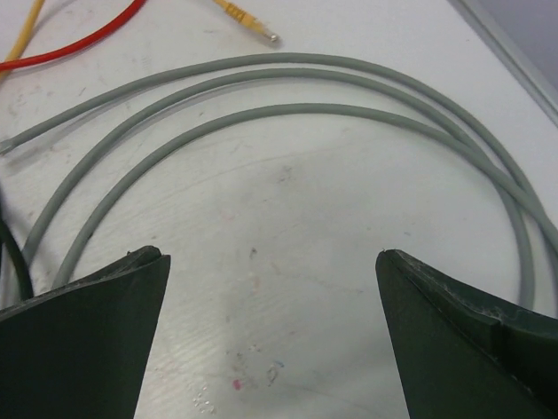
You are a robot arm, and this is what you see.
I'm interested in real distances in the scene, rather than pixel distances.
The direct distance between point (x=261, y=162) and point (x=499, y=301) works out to 7.4 inches.
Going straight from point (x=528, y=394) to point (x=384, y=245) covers 6.9 inches.
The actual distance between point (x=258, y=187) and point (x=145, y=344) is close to 5.6 inches.
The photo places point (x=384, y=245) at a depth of 9.2 inches.
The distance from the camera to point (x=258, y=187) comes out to 9.9 inches.
